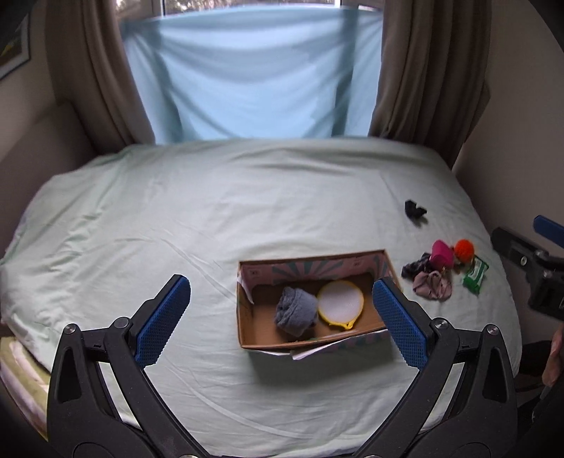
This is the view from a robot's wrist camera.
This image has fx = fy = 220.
What's the straight distance from the rolled grey fluffy cloth seen at x=294, y=312 over to the beige scrunchie seen at x=431, y=285? Answer: 35.1 cm
Which is the more distant of the open brown cardboard box seen at x=246, y=317 and the spot at pixel x=261, y=149? Answer: The spot at pixel x=261, y=149
Looking at this photo, what's the depth of the rolled grey fluffy cloth seen at x=294, y=312? Answer: 37.4 cm
Give the 3D distance separating the open brown cardboard box seen at x=246, y=317 and the spot at pixel x=252, y=269. Answer: 9.8 cm
